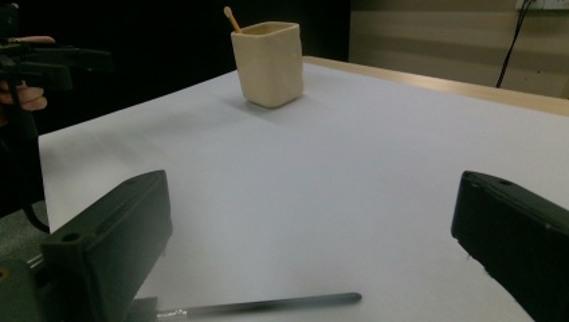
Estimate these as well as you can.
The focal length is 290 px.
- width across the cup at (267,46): 9.8 cm.
